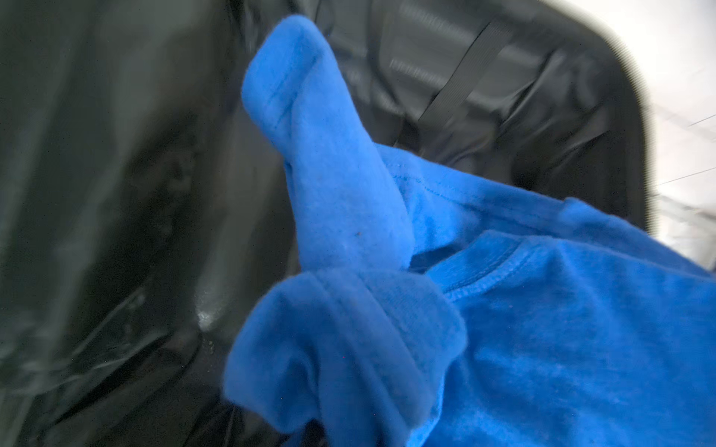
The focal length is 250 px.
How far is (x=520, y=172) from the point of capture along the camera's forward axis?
0.858 ft

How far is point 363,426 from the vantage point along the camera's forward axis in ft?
0.209

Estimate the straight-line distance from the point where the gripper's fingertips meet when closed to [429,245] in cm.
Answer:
7.4

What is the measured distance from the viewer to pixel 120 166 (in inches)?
4.53

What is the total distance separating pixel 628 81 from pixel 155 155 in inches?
13.65

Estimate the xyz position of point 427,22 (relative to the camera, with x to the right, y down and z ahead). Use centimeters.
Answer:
(6.8, -16.8, 21.0)

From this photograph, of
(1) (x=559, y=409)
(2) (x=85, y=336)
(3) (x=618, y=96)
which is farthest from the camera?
(3) (x=618, y=96)

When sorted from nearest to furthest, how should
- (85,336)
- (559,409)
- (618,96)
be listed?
1. (559,409)
2. (85,336)
3. (618,96)

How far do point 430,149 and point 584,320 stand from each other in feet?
0.598

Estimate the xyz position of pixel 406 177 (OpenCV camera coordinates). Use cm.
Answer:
(3.2, -3.0, 13.5)

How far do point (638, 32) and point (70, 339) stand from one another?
443 mm

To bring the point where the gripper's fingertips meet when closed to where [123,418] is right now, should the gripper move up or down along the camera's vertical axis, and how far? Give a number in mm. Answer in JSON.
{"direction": "down", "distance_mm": 43}

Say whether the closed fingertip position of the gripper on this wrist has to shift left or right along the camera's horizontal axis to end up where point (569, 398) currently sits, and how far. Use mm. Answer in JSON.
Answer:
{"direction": "right", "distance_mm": 86}

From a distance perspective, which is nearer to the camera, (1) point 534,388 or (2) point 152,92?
(1) point 534,388

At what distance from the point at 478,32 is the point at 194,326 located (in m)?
0.331

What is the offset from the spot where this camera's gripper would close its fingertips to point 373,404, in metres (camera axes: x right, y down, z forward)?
(0.008, -0.010, -0.028)

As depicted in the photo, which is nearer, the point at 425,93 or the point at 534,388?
the point at 534,388

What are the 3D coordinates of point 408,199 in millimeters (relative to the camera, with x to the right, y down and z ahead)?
(33, -18, 132)

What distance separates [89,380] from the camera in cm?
12.1

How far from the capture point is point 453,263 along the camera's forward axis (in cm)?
12.3

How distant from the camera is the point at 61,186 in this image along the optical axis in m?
0.106

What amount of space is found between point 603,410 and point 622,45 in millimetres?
275

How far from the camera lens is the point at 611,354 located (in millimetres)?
95

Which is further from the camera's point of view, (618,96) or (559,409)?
(618,96)

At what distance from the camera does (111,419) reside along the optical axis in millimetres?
131

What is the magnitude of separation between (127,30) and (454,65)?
9.25 inches

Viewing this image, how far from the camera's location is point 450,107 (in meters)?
0.237
